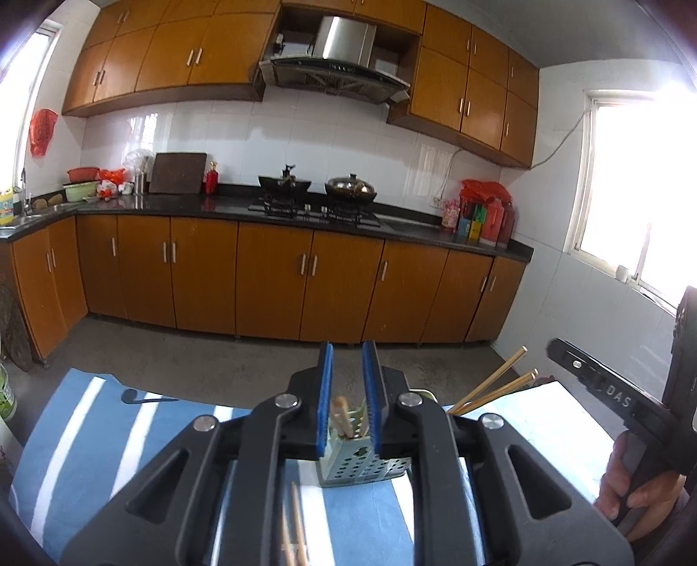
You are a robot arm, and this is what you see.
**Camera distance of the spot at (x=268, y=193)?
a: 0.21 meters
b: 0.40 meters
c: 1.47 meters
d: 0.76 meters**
c

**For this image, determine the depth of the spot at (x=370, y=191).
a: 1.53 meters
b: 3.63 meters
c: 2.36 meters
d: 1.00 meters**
a

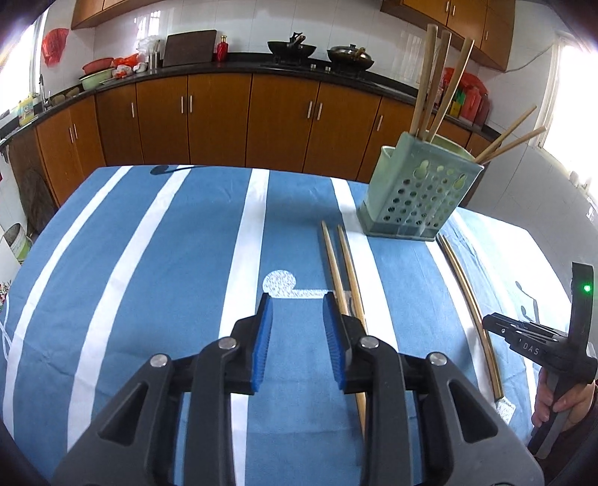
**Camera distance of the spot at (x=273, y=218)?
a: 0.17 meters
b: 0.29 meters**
b

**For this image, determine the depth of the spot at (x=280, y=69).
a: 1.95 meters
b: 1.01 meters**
b

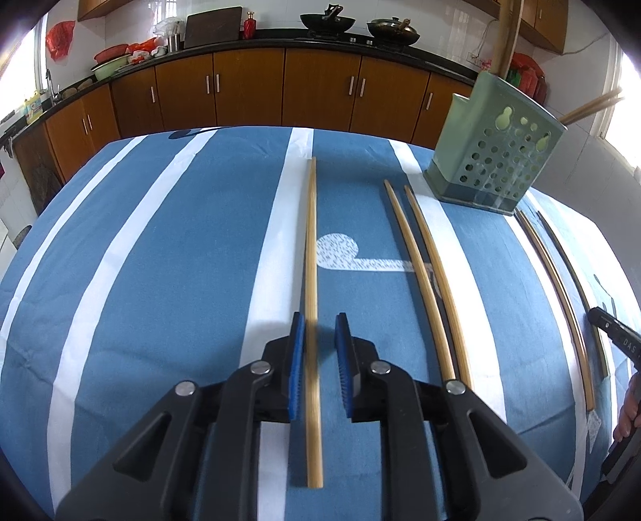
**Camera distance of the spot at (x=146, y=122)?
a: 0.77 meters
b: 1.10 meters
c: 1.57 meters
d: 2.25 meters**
b

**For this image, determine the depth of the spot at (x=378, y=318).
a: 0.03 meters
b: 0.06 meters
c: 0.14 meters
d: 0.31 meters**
c

